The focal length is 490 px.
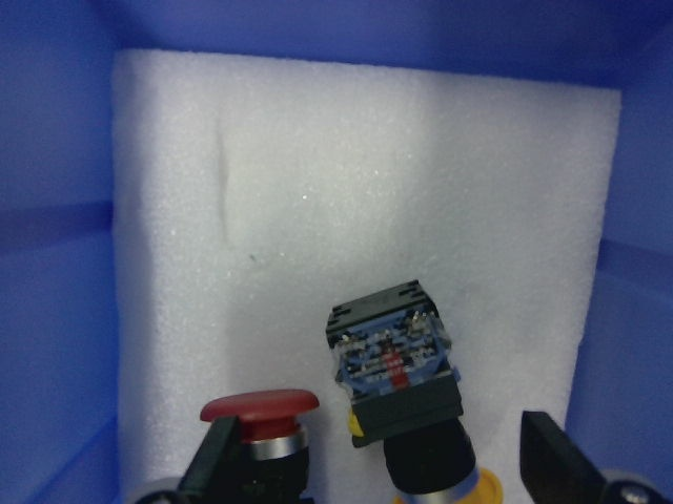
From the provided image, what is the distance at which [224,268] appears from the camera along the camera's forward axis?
195 mm

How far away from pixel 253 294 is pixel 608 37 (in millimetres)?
155

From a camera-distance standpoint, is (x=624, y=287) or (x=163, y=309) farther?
(x=163, y=309)

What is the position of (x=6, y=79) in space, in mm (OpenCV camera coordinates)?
(-92, -49, 134)

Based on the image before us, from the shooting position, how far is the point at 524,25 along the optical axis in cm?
15.6

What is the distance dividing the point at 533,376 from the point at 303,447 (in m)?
0.098

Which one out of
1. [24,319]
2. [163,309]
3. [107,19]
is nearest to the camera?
[24,319]

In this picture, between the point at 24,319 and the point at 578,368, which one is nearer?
the point at 24,319

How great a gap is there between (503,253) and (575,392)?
6.6cm

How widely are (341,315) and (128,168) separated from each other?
100 millimetres

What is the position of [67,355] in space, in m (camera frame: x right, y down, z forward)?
(-0.093, 0.035, 0.166)

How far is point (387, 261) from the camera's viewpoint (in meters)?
0.194

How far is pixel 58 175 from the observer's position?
15.9cm

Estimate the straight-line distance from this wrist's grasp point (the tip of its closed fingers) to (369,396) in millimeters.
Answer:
11

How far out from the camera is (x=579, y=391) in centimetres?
19.7

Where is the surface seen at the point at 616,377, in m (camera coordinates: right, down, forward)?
(0.101, 0.045, 0.177)

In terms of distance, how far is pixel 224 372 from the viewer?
0.658 feet

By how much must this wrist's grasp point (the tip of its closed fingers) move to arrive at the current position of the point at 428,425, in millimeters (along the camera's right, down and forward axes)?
(18, 2, 7)

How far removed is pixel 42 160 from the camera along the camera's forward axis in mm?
151

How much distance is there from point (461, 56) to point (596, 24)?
4.3 centimetres

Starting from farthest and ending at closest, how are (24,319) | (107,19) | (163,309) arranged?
(163,309) → (107,19) → (24,319)

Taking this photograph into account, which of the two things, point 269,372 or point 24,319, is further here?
point 269,372

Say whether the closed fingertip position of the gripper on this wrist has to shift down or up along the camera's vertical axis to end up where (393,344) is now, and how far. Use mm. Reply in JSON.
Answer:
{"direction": "up", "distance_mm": 27}

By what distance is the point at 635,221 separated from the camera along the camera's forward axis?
17.3 cm

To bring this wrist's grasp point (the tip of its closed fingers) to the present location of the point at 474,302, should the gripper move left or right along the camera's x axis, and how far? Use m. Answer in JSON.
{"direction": "right", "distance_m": 0.042}

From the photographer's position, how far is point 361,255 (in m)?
0.194

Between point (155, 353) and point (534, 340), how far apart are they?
0.507ft
